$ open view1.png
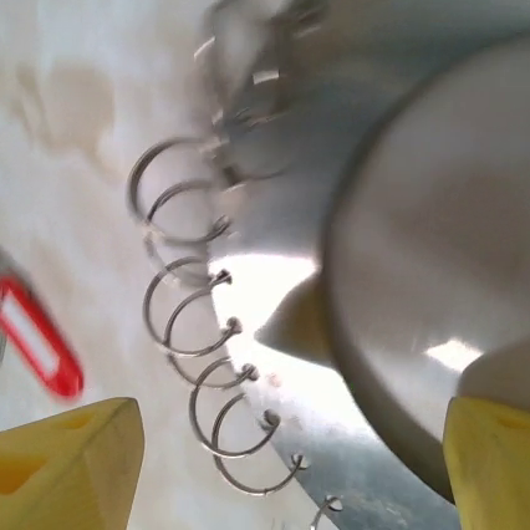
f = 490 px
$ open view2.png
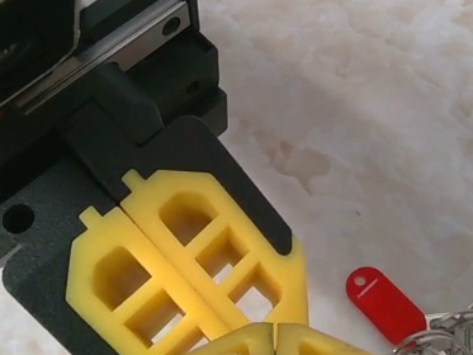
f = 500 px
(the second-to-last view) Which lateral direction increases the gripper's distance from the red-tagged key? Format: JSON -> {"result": "right"}
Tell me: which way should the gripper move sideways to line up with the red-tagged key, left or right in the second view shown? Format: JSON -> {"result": "right"}
